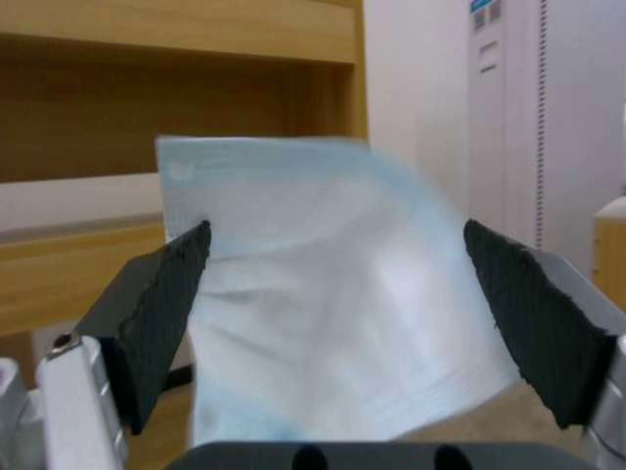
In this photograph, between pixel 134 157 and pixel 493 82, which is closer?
pixel 134 157

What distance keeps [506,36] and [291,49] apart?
3.212ft

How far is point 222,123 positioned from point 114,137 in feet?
0.83

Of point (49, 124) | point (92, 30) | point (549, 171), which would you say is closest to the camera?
point (92, 30)

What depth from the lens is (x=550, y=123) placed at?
3.454 feet

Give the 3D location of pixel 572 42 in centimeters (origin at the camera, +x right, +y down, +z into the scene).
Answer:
(87.4, -48.7, 106.3)

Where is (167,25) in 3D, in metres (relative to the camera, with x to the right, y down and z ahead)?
(-0.217, -0.232, 0.466)

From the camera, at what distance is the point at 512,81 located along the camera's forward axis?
1.13m

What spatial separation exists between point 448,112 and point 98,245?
1.69 metres

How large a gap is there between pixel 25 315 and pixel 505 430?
102.8 cm

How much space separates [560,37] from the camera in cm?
103.9

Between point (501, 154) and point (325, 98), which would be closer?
point (325, 98)

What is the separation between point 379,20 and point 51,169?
1.35 m

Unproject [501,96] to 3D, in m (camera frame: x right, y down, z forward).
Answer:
(0.697, -0.385, 1.172)

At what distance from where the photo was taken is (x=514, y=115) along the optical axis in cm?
113.3

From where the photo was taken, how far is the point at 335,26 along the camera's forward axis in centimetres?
58.7

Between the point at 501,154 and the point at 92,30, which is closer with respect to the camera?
the point at 92,30

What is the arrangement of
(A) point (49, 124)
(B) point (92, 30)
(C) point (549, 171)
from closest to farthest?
(B) point (92, 30) < (A) point (49, 124) < (C) point (549, 171)

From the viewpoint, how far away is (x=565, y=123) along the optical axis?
1.08 metres

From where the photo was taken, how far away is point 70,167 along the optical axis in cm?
74.0

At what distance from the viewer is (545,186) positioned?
1.07 m

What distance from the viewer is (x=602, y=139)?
3.834 ft

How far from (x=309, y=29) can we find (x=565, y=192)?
1.06 meters
